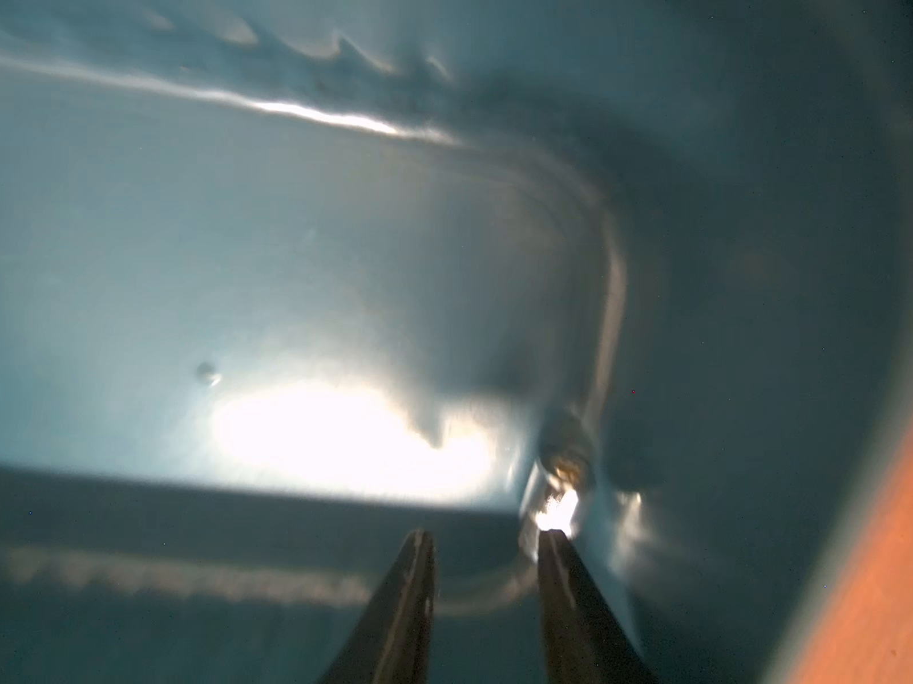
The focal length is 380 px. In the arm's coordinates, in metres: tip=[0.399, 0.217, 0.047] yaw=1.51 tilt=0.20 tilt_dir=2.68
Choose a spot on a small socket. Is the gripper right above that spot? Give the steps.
Small socket: at (562, 462)
Going straight down, the gripper lands at: (489, 484)
Error right in the image ≈ 0.022 m
Error up in the image ≈ 0.008 m
Image right, in the arm's axes = (cos(yaw), sin(yaw)) = (cos(1.51), sin(1.51)) = (0.061, 0.998)
Image up, in the arm's axes = (-sin(yaw), cos(yaw)) = (-0.998, 0.061)
Move = error right × image right + error up × image up = 0.022 × (0.061, 0.998) + 0.008 × (-0.998, 0.061) = (-0.007, 0.022) m
New position = tip + move = (0.399, 0.217) + (-0.007, 0.022) = (0.392, 0.239) m
Distance to move = √((-0.007)² + 0.022²) = 0.023 m
Lined up (within 0.02 m)? 0.023 ≥ 0.02, so no
